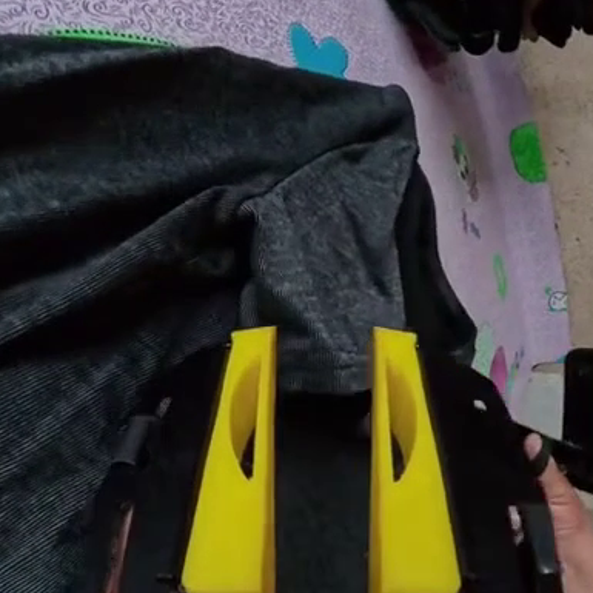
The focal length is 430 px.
Prompt: how far behind the surface at (461, 459), depth-wise, is the surface at (311, 116)? (in centimetres)
Response: From the viewpoint, the surface at (311, 116) is farther than the surface at (461, 459) by approximately 18.5 cm.

Prompt: how far behind the surface at (214, 536), depth-wise, is the surface at (265, 62)? (in centimetres)
Response: From the viewpoint, the surface at (265, 62) is farther than the surface at (214, 536) by approximately 16.5 cm.

Prompt: how far behind the surface at (410, 536), depth-wise, is the surface at (513, 385)? (in centimetres)
Response: From the viewpoint, the surface at (513, 385) is farther than the surface at (410, 536) by approximately 62.3 cm.

Prompt: Please verify whether the lens is less than 20 cm from the surface at (19, 328). True or false?
Response: True.

Prompt: Could you work out the distance between the surface at (265, 62) and the surface at (410, 536)? (in centimetres)
Response: A straight line from the surface at (265, 62) to the surface at (410, 536) would be 24.4 cm long.

Prompt: What's the spatial distance between the surface at (214, 536) and the surface at (311, 116)? (in centimetres)
Response: In the real scene, the surface at (214, 536) and the surface at (311, 116) are separated by 25.1 cm, point to point.

